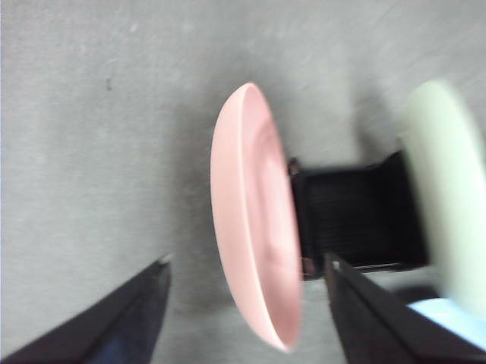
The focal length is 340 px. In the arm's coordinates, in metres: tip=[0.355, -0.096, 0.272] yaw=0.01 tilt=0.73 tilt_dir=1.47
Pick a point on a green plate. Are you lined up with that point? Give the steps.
Green plate: at (448, 197)
Going straight down, the gripper lands at: (236, 284)
Error right in the picture: about 0.127 m
Error up in the picture: about 0.050 m
Picture right, in the arm's axes = (cos(yaw), sin(yaw)) = (cos(0.01), sin(0.01)) = (1.000, 0.010)
Picture up, in the arm's axes = (-sin(yaw), cos(yaw)) = (-0.010, 1.000)
Move = error right * picture right + error up * picture up = 0.127 * (1.000, 0.010) + 0.050 * (-0.010, 1.000) = (0.127, 0.051) m
New position = tip + move = (0.355, -0.096) + (0.127, 0.051) = (0.482, -0.045) m
Distance to move = sqrt(0.127^2 + 0.051^2) = 0.137 m
Lined up (within 0.02 m)? 0.137 >= 0.02, so no
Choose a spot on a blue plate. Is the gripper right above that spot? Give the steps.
Blue plate: at (456, 319)
Going straight down, the gripper lands at: (236, 284)
Error right in the picture: about 0.233 m
Error up in the picture: about -0.020 m
Picture right, in the arm's axes = (cos(yaw), sin(yaw)) = (cos(0.01), sin(0.01)) = (1.000, 0.010)
Picture up, in the arm's axes = (-sin(yaw), cos(yaw)) = (-0.010, 1.000)
Move = error right * picture right + error up * picture up = 0.233 * (1.000, 0.010) + (-0.020) * (-0.010, 1.000) = (0.233, -0.018) m
New position = tip + move = (0.355, -0.096) + (0.233, -0.018) = (0.588, -0.114) m
Distance to move = sqrt(0.233^2 + (-0.018)^2) = 0.234 m
Lined up (within 0.02 m)? 0.234 >= 0.02, so no
